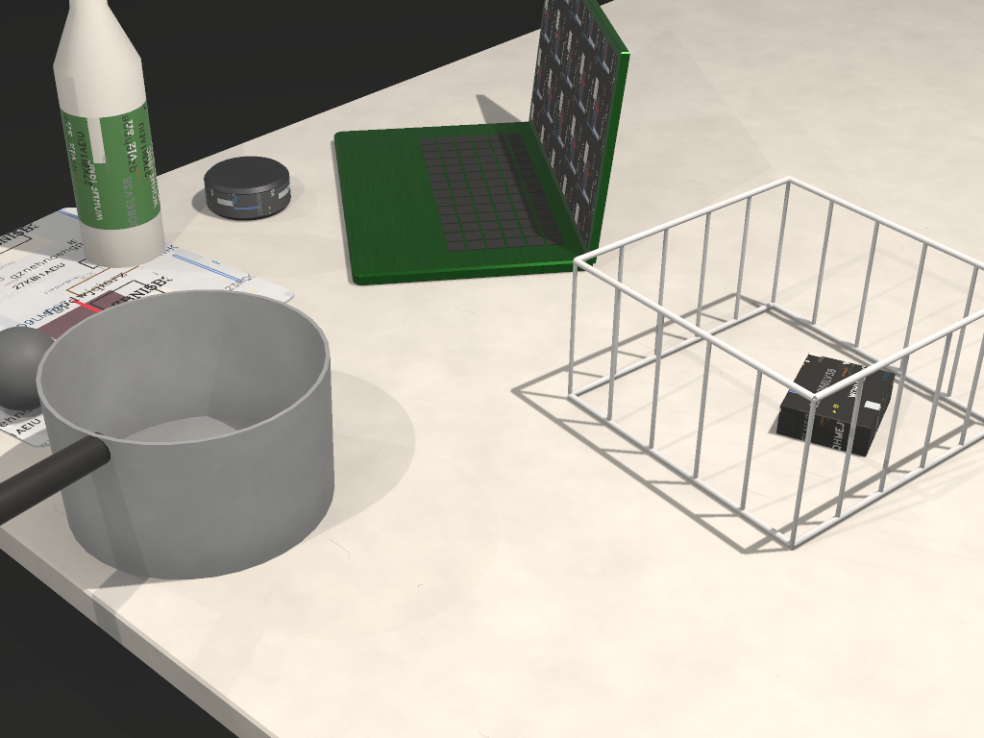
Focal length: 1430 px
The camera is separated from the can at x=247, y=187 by 4.6 feet.
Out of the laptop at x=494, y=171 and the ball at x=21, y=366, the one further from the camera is the laptop.
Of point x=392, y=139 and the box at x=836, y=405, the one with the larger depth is point x=392, y=139.
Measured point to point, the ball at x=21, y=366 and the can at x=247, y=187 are 1.2 feet apart.
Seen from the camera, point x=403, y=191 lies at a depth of 4.8 feet.
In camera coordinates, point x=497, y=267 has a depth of 4.3 feet.
